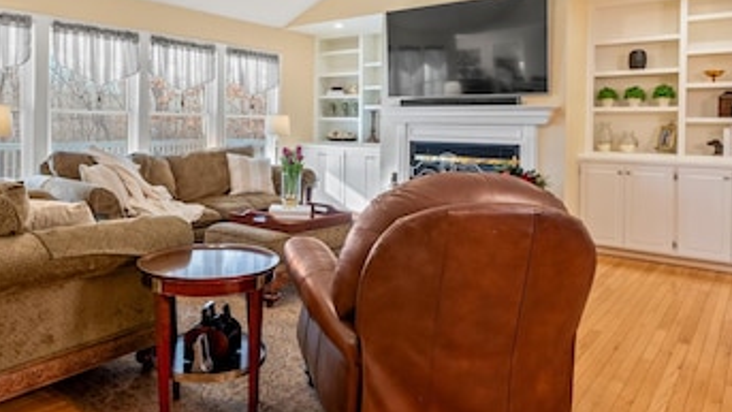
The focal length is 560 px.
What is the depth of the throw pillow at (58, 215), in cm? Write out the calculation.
Endpoints: (28, 215), (93, 215)
Real span ≈ 29.3 cm
Apparent span = 93 − 28 = 65 px
Depth = focal length × real span ÷ apparent span = 560 × 29.3 ÷ 65 = 252.4 cm
